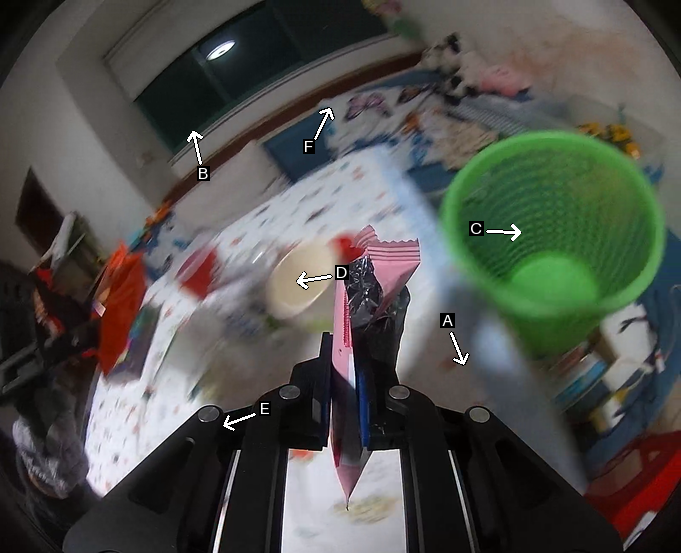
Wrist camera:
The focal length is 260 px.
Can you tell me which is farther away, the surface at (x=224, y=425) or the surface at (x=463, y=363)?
The surface at (x=463, y=363)

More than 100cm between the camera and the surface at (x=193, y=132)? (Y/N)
Y

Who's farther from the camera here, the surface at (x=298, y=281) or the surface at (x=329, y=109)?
The surface at (x=329, y=109)

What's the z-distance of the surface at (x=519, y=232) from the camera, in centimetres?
Around 36cm

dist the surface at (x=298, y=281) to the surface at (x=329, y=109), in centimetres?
Around 112cm

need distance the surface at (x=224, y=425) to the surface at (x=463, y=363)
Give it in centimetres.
Around 18cm

